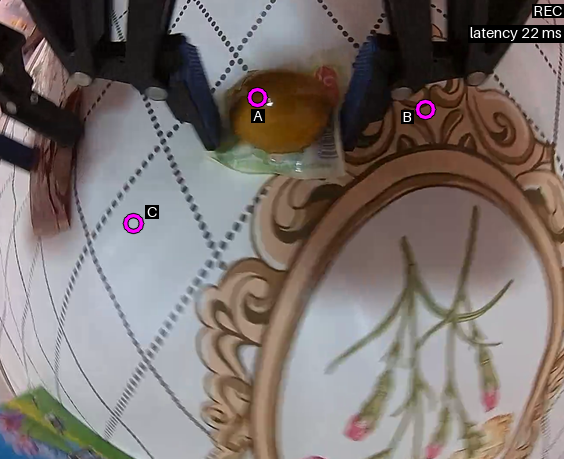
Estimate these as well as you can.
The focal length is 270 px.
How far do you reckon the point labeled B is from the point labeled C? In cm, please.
about 13.1 cm
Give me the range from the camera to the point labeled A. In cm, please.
about 9.1 cm
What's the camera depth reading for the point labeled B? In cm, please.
about 9.0 cm
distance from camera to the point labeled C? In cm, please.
about 10.1 cm
